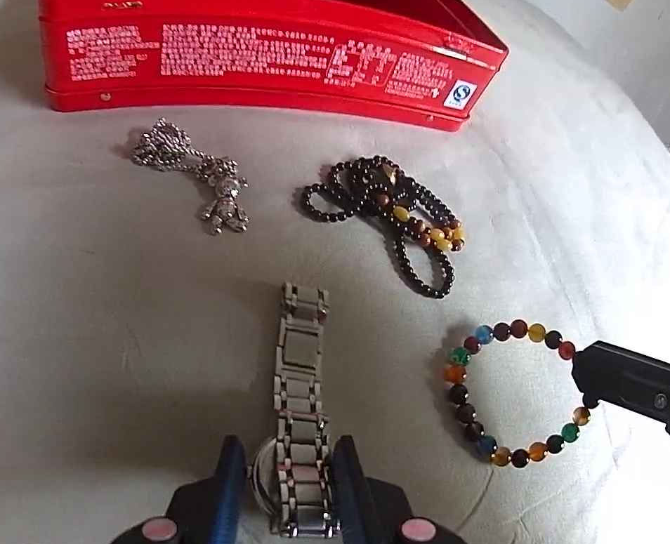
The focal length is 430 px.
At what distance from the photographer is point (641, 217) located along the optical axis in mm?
335

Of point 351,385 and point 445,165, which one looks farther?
point 445,165

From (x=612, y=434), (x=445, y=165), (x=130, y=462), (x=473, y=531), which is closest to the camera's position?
(x=130, y=462)

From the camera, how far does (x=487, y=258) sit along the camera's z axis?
0.211 metres

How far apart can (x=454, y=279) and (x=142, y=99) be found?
6.90 inches

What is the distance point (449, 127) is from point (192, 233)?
18.1cm

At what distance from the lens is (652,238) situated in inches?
12.76

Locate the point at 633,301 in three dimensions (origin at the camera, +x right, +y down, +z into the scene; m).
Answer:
(0.214, 0.010, 0.254)

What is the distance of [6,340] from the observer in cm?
11.6

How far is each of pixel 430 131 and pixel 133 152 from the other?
17.3 centimetres

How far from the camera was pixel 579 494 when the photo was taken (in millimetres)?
159

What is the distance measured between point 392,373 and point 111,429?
10.2 centimetres

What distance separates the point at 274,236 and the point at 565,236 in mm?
192

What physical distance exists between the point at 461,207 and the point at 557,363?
0.311ft

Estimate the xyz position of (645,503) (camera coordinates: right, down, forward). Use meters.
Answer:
(0.183, 0.118, 0.172)

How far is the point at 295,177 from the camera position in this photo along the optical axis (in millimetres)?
196

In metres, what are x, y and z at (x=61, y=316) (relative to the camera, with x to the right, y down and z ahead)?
(-0.095, 0.012, 0.128)

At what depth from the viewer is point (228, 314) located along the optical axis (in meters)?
0.150

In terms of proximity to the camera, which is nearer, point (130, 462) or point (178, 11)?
point (130, 462)

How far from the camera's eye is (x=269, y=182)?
18.9cm

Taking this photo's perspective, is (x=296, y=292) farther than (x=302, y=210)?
No

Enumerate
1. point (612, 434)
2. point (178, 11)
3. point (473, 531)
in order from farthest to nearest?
point (612, 434) → point (178, 11) → point (473, 531)

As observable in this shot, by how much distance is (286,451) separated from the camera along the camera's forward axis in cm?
12.4
